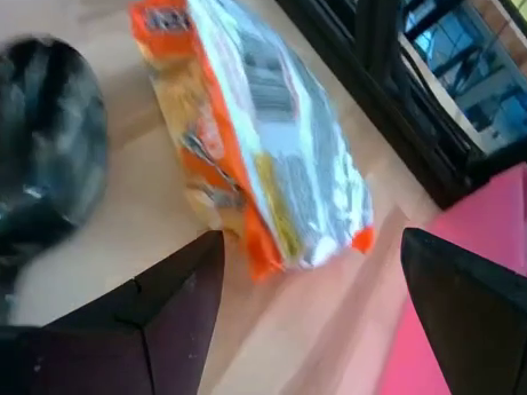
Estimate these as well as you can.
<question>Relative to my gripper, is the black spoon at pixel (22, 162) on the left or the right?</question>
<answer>Left</answer>
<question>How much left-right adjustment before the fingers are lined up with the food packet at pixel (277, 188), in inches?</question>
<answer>Left by 0.5 inches</answer>
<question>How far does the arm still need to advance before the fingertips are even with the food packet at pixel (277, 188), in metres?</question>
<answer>0.006 metres</answer>
